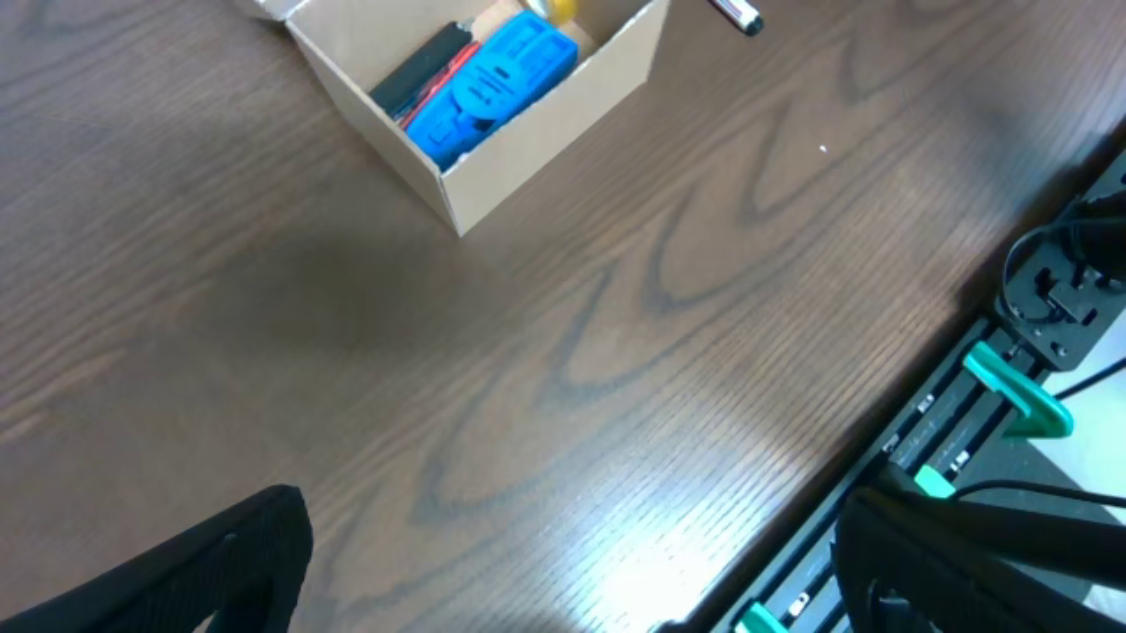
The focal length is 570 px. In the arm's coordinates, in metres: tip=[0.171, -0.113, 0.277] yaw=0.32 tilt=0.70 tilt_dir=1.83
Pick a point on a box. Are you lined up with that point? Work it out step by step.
Box: at (358, 36)
Spot straight below the gripper: (541, 474)
Gap right in the image: about -0.127 m
Gap up in the image: about 0.280 m
Image right, in the arm's axes = (cos(yaw), sin(yaw)) = (cos(0.32), sin(0.32)) = (0.949, 0.315)
Image up, in the arm's axes = (-sin(yaw), cos(yaw)) = (-0.315, 0.949)
Move = gap right * image right + gap up * image up = -0.127 * (0.949, 0.315) + 0.280 * (-0.315, 0.949) = (-0.209, 0.226) m
Goal = tip + move = (0.171, -0.113) + (-0.209, 0.226) = (-0.038, 0.113) m
Length of the move = sqrt((-0.209)^2 + 0.226^2) = 0.308 m
Lined up (within 0.02 m)? 0.308 >= 0.02, so no
